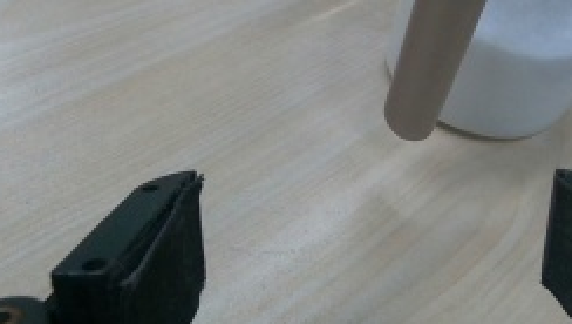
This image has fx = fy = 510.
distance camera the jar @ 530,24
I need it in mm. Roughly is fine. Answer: roughly 153mm
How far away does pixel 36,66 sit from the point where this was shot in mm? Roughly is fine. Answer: roughly 213mm
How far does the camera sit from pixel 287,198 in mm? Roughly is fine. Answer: roughly 176mm
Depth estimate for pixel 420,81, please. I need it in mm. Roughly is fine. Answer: roughly 145mm
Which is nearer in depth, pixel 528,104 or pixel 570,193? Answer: pixel 570,193
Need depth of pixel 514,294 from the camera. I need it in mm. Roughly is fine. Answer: roughly 154mm
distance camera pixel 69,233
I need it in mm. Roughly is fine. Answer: roughly 165mm
